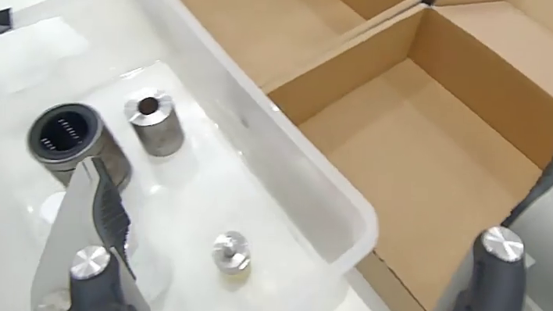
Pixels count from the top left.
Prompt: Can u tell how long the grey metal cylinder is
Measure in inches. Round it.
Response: approximately 2 inches

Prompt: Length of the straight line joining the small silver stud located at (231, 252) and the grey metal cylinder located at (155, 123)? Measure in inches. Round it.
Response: approximately 5 inches

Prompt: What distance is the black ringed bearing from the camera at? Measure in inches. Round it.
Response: approximately 11 inches

